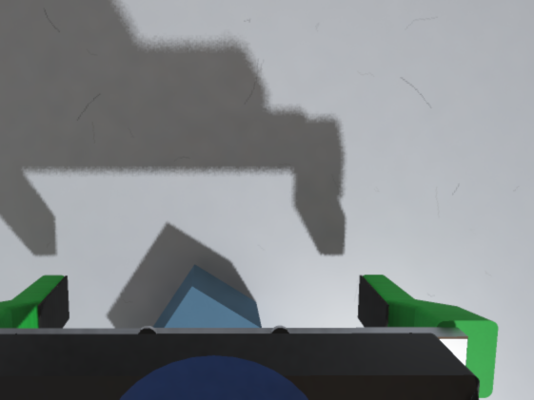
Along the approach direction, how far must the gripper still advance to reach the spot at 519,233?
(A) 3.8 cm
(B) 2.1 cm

B

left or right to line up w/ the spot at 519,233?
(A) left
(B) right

B

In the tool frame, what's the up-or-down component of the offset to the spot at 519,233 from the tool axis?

1.8 cm up.

